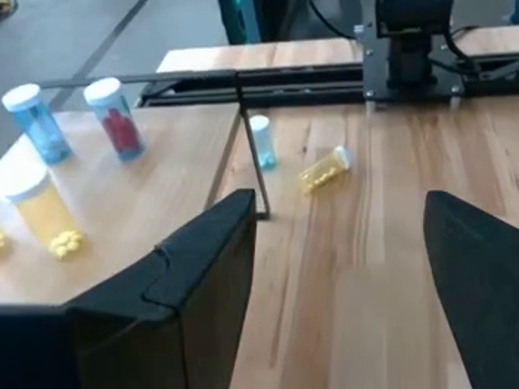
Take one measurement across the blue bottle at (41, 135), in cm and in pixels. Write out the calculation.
Physical span ≈ 6.5 cm
Opposite edges: (16, 87), (56, 162)
Apparent span = √((56 − 16)² + (162 − 87)²) = 85 px
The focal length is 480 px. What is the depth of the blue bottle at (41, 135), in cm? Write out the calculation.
Distance = focal length × physical span / apparent span = 480 × 6.5 / 85 = 36.7 cm
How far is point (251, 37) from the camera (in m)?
1.797
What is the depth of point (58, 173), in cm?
37.1
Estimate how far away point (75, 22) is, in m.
3.157
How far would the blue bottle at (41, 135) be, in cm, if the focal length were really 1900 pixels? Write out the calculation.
Distance = focal length × physical span / apparent span = 1900 × 6.5 / 85 = 145.3 cm
